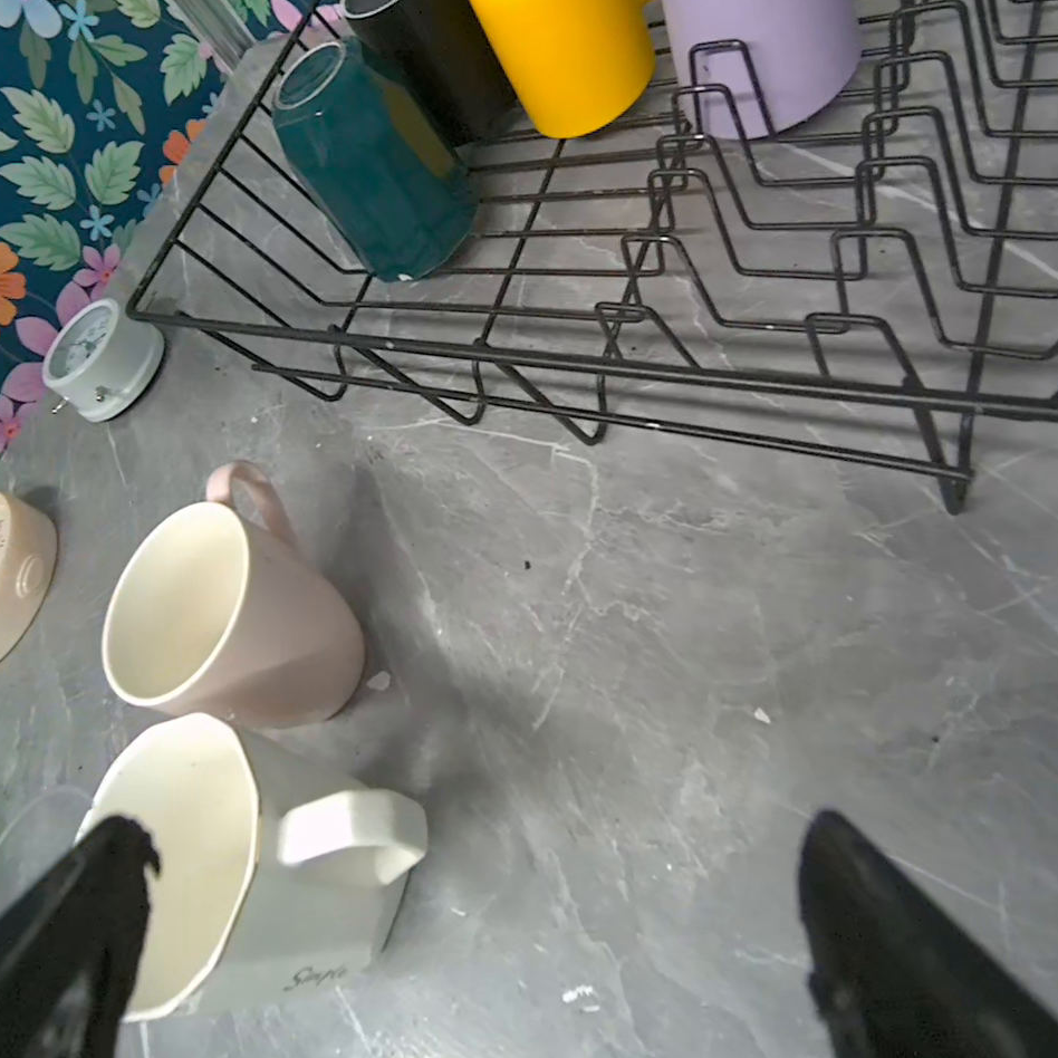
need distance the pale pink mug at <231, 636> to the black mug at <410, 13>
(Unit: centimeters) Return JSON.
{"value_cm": 33.1}
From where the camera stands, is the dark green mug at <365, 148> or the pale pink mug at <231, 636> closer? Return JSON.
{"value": "pale pink mug"}
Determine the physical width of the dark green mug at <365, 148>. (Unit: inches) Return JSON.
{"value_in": 2.9}
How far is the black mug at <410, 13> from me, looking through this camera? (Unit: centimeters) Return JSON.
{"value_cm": 42.6}
